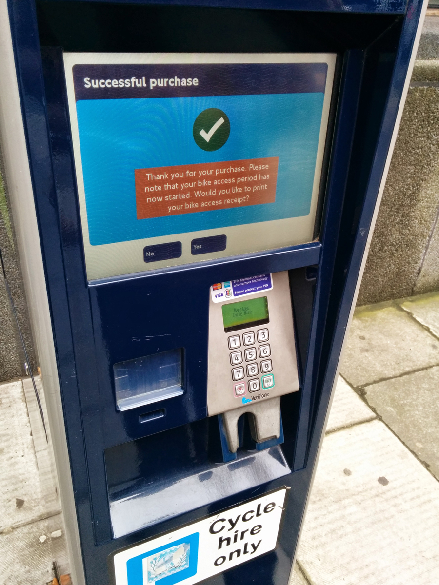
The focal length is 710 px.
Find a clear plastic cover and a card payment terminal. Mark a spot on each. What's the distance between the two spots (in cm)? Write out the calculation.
Clear plastic cover: pixel (149, 379), depth: about 79.1 cm
Card payment terminal: pixel (251, 354), depth: about 83.5 cm
Difference across the image: about 11.8 cm
Depth difference = 83.5 - 79.1 = 4.4 cm
Straight-line distance = sqrt(difference across the image^2 + depth difference^2) = sqrt(11.8^2 + 4.4^2) = 12.6 cm
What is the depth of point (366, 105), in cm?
73.5
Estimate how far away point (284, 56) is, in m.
0.694
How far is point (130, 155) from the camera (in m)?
0.673
